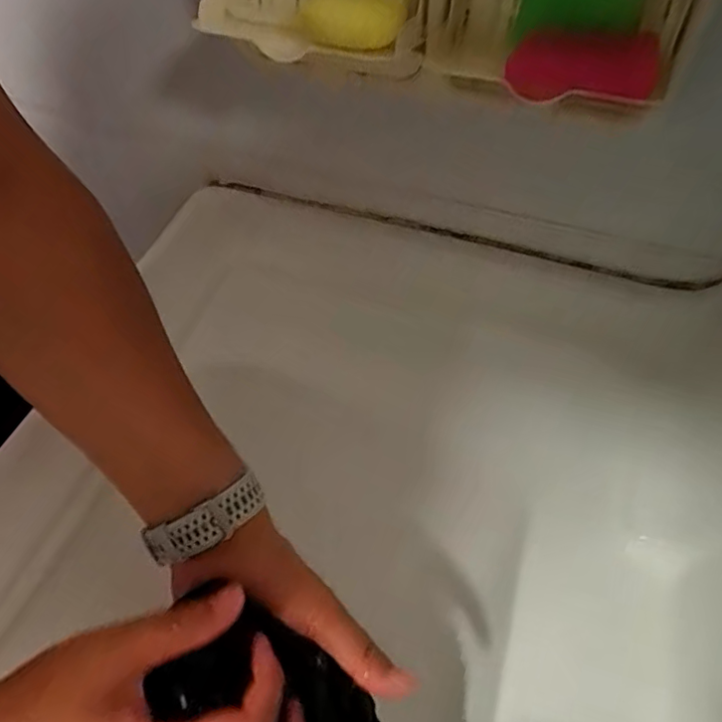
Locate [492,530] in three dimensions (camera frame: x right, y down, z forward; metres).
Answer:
(0.096, 0.123, 0.406)

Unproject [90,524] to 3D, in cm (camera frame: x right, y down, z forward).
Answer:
(-18.9, 11.4, 39.0)

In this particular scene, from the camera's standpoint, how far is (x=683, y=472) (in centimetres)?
35.7

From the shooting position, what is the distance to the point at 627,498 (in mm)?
370

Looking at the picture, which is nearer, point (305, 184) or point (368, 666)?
point (368, 666)

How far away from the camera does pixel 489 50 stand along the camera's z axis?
0.281 meters

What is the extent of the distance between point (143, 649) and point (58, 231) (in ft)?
0.662

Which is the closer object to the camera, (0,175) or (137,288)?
(0,175)

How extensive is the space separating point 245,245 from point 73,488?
251 mm

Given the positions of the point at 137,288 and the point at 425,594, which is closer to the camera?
the point at 137,288

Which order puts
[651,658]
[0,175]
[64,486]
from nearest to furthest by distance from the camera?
[0,175], [651,658], [64,486]

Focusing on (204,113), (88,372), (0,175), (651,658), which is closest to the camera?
(0,175)

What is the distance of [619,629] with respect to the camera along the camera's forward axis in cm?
34.2

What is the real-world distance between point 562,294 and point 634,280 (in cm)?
5.5

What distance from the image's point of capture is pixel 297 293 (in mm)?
497

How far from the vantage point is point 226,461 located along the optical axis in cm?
32.5

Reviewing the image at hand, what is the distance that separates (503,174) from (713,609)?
0.300 metres

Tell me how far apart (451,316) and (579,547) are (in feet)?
0.637

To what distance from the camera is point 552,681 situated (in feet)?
1.113

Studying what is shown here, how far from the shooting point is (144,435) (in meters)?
0.303

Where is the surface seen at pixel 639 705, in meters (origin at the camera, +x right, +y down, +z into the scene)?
(0.155, 0.191, 0.310)

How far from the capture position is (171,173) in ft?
1.698

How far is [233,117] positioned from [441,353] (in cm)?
25.5
